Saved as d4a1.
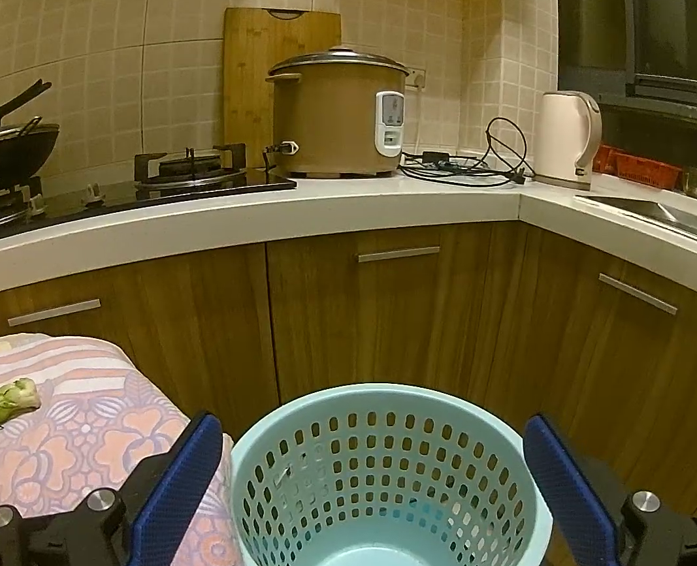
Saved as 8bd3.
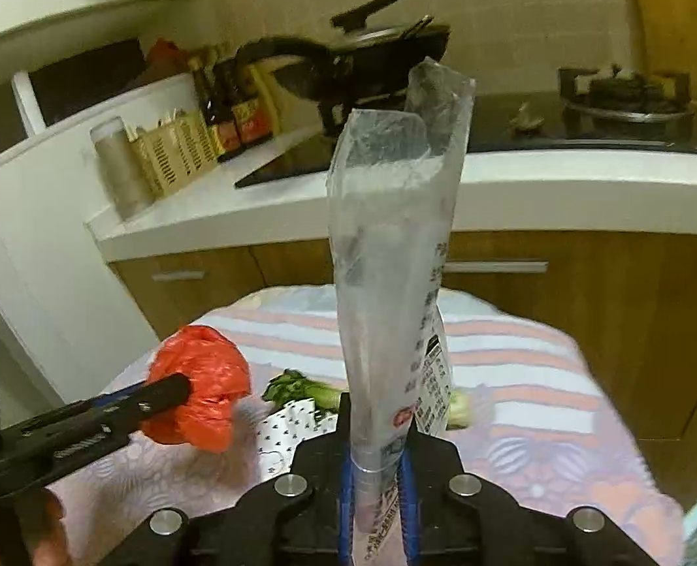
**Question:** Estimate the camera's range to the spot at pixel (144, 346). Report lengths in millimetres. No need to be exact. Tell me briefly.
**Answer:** I'd say 782 mm.

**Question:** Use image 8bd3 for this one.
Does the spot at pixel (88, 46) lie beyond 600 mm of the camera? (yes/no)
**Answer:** yes

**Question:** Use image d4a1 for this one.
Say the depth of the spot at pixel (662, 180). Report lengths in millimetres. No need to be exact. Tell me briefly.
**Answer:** About 810 mm from the camera.

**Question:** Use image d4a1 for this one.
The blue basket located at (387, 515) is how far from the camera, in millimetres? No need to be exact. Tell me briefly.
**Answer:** The depth is 444 mm.

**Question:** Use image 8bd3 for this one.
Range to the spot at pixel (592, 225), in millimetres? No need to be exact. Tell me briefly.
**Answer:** The depth is 312 mm.

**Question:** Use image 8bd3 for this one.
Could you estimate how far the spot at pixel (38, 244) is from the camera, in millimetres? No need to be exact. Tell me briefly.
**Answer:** The spot at pixel (38, 244) sits about 571 mm away.

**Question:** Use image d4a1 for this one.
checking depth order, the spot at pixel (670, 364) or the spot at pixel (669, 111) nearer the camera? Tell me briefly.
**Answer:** The spot at pixel (670, 364).

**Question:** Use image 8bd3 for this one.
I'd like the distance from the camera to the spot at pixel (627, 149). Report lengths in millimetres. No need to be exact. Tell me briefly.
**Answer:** Estimated at 323 mm.

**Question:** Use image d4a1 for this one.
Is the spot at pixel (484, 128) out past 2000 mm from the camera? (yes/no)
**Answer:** no

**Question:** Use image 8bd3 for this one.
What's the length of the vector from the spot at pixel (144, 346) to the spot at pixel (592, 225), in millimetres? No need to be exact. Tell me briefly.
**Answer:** Around 833 mm.

